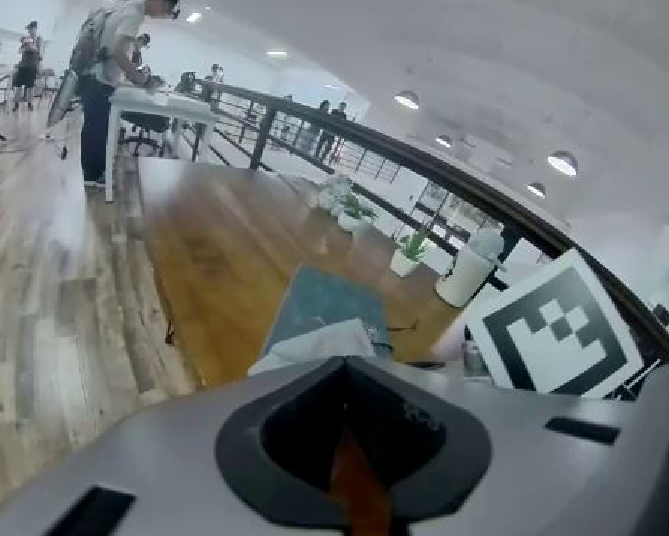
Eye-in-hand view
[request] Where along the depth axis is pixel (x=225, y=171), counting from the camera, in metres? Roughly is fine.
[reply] 0.57 metres
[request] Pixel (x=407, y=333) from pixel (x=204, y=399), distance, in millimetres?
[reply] 306 millimetres
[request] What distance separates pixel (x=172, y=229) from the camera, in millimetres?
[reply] 296 millimetres
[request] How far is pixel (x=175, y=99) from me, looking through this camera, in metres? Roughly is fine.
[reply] 1.12 metres
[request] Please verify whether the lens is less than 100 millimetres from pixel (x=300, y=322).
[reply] nope
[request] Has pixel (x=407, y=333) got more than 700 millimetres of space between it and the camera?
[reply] nope
